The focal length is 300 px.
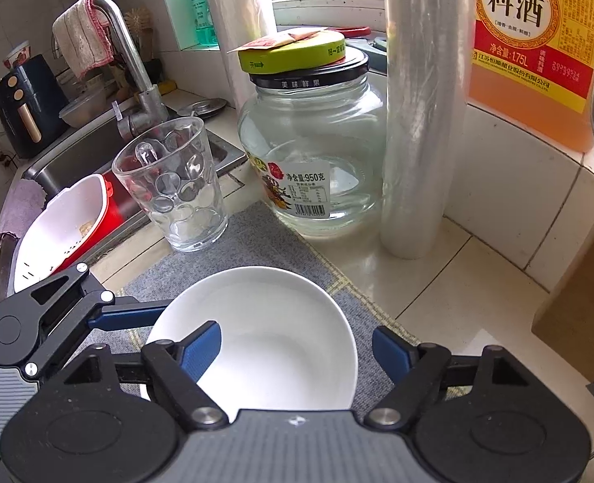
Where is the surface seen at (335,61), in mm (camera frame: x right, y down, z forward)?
(24, -114, 166)

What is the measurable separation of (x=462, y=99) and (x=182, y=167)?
185 millimetres

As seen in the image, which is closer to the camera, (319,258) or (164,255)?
(319,258)

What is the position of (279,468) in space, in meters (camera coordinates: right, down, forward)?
(-0.003, 0.038, 0.041)

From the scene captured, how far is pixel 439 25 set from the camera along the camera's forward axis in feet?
0.338

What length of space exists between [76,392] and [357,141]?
19.3 cm

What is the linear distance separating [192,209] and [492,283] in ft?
0.795

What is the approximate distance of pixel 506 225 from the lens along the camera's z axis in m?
0.195

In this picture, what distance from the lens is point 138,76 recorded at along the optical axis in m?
0.369

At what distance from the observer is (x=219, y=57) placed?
407 mm

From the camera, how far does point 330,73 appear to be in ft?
0.526

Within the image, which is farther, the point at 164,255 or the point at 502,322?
the point at 164,255

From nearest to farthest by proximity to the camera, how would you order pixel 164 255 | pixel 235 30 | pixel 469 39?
pixel 469 39
pixel 235 30
pixel 164 255

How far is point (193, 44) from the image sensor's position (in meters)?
0.495

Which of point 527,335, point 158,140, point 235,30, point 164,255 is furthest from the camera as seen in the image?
point 164,255

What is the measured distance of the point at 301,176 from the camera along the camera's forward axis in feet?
0.651

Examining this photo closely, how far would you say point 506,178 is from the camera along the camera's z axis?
0.175 m

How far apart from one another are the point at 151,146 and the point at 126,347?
171 mm

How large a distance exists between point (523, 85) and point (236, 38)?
0.726 feet

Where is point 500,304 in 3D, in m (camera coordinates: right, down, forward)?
(0.152, 0.044, 0.184)

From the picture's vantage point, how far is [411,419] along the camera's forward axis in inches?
2.10

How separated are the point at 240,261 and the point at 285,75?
14.4cm

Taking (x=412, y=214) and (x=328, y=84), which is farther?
(x=412, y=214)
